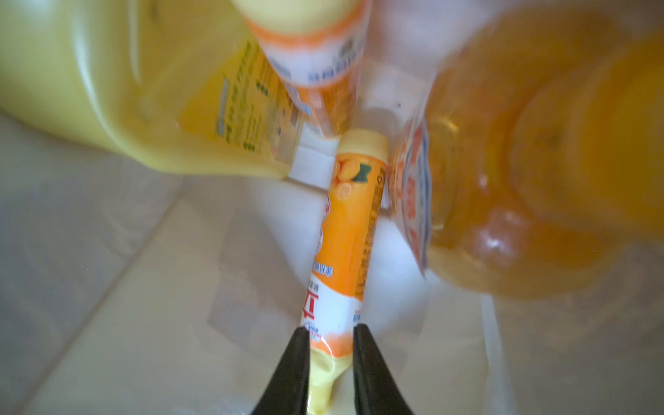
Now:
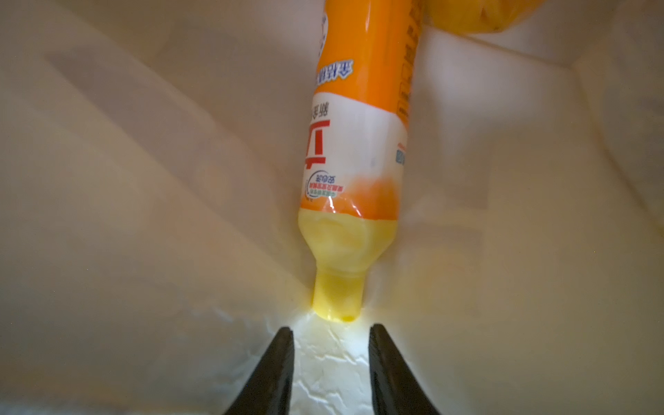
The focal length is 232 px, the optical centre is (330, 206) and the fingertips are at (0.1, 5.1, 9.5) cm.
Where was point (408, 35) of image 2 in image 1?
[364, 254]
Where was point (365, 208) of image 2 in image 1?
[334, 350]
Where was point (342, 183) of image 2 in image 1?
[322, 333]
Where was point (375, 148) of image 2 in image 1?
[341, 317]
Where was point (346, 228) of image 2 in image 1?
[323, 358]
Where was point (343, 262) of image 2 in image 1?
[320, 377]
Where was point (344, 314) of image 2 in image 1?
[318, 409]
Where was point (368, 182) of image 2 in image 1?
[336, 335]
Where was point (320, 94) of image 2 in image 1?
[314, 276]
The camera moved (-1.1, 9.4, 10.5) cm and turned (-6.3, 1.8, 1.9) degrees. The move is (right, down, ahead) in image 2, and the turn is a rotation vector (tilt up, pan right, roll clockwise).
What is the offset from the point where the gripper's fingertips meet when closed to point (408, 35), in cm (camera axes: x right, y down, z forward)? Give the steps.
Match in image 1: (364, 254)
Lens distortion: small, but non-square pixels can throw off triangulation
Depth by eye ≈ 10.8 cm
Right of the camera ≈ 3.6 cm
Down from the camera ≈ -7.4 cm
Offset = (right, down, depth) - fingertips = (3.6, -7.4, 10.8) - (0.1, 5.1, 9.5) = (3.5, -12.5, 1.3) cm
Between the fingers? no
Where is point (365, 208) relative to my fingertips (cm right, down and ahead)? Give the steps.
Match in image 1: (334, 350)
Lens distortion: small, but non-square pixels can throw off triangulation
Depth by eye ≈ 10.5 cm
Right of the camera = (x - centre x) × depth / focal length = (365 - 330) × 10.5 / 232 = 1.6 cm
Down from the camera = (y - centre y) × depth / focal length = (208 - 206) × 10.5 / 232 = 0.1 cm
Offset = (right, down, depth) - fingertips = (1.6, 0.1, 10.5) - (0.1, 5.1, 9.5) = (1.5, -5.0, 1.0) cm
Between the fingers? no
